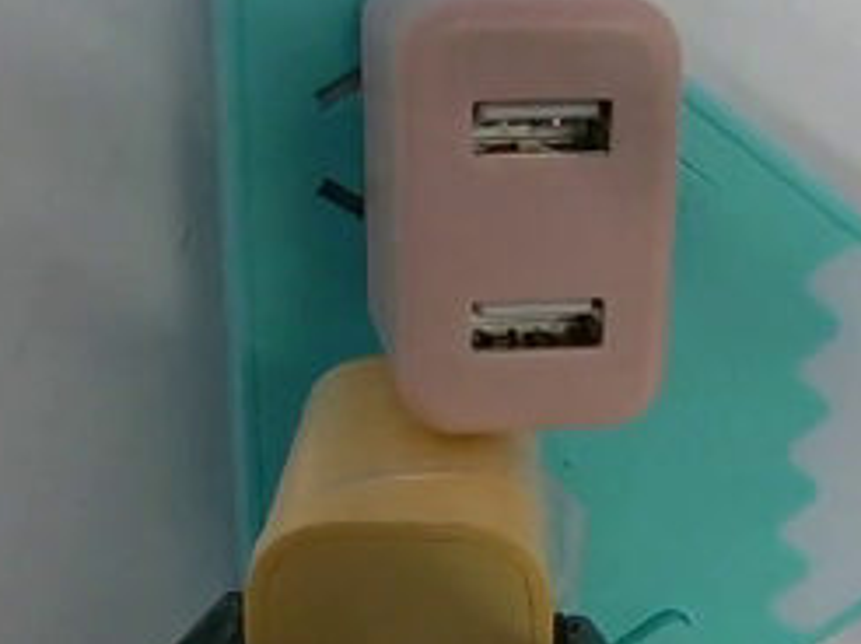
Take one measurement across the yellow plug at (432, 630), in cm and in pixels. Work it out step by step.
Actual size ≈ 2.8 cm
Edge pixels: (246, 630), (551, 630)
Apparent size = 551 - 246 = 305 px
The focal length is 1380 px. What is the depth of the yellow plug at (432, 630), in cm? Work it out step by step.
Depth = focal length × actual size / apparent size = 1380 × 2.8 / 305 = 12.7 cm
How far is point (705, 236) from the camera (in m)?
0.172
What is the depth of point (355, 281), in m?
0.192
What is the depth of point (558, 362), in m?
0.131
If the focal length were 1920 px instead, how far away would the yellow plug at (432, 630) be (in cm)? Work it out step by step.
Depth = focal length × actual size / apparent size = 1920 × 2.8 / 305 = 17.6 cm
